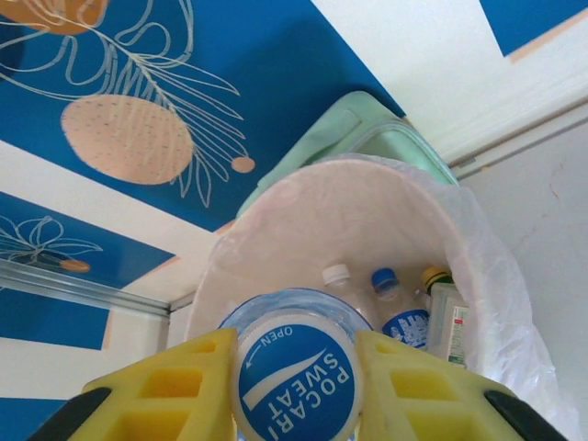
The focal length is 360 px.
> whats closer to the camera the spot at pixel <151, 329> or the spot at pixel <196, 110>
the spot at pixel <196, 110>
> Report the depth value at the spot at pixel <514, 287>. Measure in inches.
7.0 inches
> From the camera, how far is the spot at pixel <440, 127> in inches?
19.6 inches
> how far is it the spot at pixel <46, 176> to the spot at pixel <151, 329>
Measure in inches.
21.7 inches
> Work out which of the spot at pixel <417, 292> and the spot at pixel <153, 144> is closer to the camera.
the spot at pixel <417, 292>
